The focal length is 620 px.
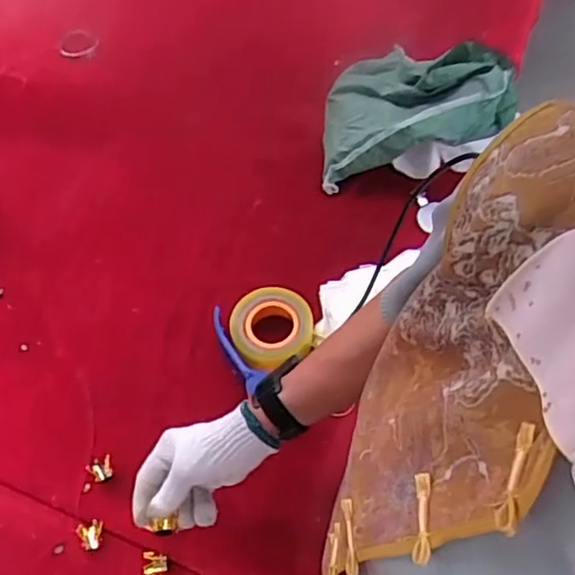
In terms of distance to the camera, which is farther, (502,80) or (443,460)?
(502,80)

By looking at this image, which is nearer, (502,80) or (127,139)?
(502,80)

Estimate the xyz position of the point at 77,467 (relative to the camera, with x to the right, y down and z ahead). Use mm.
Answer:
(-264, 227, 775)

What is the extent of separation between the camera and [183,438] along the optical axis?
0.631 m

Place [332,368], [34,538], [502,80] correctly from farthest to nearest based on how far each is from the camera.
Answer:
[502,80] > [34,538] > [332,368]

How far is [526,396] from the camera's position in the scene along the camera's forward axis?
0.270 m

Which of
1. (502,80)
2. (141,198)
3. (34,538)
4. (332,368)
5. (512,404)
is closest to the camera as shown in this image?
(512,404)

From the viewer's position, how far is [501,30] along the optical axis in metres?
1.226

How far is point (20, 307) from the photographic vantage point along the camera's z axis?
0.900 meters

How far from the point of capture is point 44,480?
0.772 m

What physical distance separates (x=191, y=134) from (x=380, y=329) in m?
0.716

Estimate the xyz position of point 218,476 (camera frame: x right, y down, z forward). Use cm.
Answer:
(-7.1, 19.3, 63.0)

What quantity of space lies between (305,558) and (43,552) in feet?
1.015

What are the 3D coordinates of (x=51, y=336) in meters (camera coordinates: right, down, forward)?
(-0.339, 0.070, 0.883)

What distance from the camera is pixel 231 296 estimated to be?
896 millimetres

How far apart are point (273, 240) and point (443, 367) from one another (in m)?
0.603

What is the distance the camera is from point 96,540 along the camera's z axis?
0.720 metres

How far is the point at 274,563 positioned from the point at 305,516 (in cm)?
6.3

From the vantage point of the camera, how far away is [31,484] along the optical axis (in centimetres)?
77.2

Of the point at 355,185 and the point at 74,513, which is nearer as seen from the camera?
the point at 74,513

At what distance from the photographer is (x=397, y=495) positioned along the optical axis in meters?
0.354

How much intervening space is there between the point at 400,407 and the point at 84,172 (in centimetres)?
84.0

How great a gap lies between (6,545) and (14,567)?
2.8 centimetres
